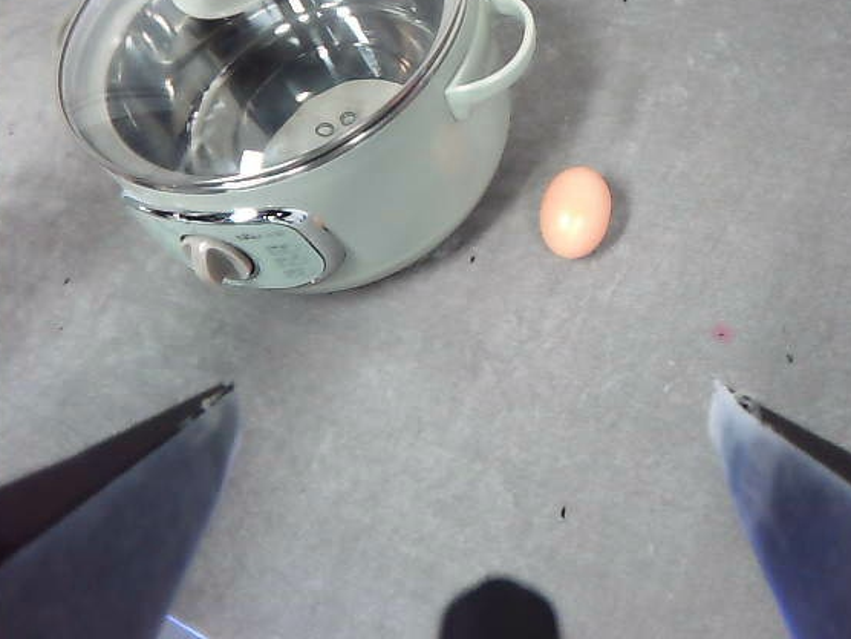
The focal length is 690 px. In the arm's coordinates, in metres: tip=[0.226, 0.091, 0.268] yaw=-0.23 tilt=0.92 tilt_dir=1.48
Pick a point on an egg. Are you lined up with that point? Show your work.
Egg: pixel (577, 212)
Spot straight below the gripper: (573, 576)
Error right in the picture ≈ 0.015 m
Error up in the picture ≈ 0.190 m
Picture right, in the arm's axes = (cos(yaw), sin(yaw)) = (cos(-0.23), sin(-0.23)) = (0.974, -0.228)
Picture up, in the arm's axes = (-sin(yaw), cos(yaw)) = (0.228, 0.974)
Move = error right * picture right + error up * picture up = 0.015 * (0.974, -0.228) + 0.190 * (0.228, 0.974) = (0.058, 0.182) m
Target = tip + move = (0.226, 0.091) + (0.058, 0.182) = (0.284, 0.273) m
Distance to move = sqrt(0.058^2 + 0.182^2) = 0.191 m
Lined up (within 0.02 m)? 0.191 >= 0.02, so no
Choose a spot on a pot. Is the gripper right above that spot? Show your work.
Pot: pixel (388, 195)
Spot straight below the gripper: (573, 576)
Error right in the picture ≈ -0.083 m
Error up in the picture ≈ 0.173 m
Picture right, in the arm's axes = (cos(yaw), sin(yaw)) = (cos(-0.23), sin(-0.23)) = (0.974, -0.228)
Picture up, in the arm's axes = (-sin(yaw), cos(yaw)) = (0.228, 0.974)
Move = error right * picture right + error up * picture up = -0.083 * (0.974, -0.228) + 0.173 * (0.228, 0.974) = (-0.041, 0.187) m
Target = tip + move = (0.226, 0.091) + (-0.041, 0.187) = (0.185, 0.278) m
Distance to move = sqrt((-0.041)^2 + 0.187^2) = 0.191 m
Lined up (within 0.02 m)? 0.191 >= 0.02, so no
